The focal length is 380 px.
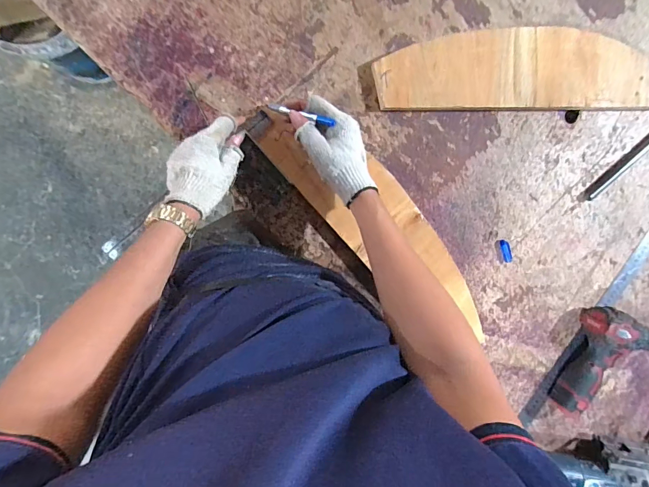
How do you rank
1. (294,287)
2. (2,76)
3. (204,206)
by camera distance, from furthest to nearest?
1. (2,76)
2. (204,206)
3. (294,287)

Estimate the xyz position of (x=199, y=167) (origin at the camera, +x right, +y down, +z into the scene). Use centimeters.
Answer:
(-15.2, -9.4, 48.8)

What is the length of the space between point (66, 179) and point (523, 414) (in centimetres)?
137.9

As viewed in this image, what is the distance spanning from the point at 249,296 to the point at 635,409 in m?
0.721

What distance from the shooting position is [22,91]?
119.6cm

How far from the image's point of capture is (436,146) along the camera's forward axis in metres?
0.590

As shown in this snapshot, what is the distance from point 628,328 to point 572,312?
0.081 meters

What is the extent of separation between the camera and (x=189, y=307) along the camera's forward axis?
390 mm

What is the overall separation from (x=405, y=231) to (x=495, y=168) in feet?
0.616

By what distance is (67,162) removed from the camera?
1.245 m

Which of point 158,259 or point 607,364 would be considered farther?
point 607,364

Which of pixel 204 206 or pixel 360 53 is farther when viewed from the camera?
pixel 360 53

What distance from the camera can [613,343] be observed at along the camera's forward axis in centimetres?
56.8

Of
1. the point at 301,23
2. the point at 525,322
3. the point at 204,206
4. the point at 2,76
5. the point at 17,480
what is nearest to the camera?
the point at 17,480

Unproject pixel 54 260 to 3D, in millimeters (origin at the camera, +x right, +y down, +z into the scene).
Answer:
(-828, 53, 1274)

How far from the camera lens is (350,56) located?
0.567 m

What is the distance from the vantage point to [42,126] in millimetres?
1220

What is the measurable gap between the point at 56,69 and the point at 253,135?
96.0 cm

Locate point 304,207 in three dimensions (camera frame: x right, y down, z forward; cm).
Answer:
(-2.7, -5.6, 58.8)

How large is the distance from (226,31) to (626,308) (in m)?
0.792

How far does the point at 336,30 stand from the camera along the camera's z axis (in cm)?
56.2

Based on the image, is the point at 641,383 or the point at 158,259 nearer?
the point at 158,259

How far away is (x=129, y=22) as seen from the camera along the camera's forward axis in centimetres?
54.7
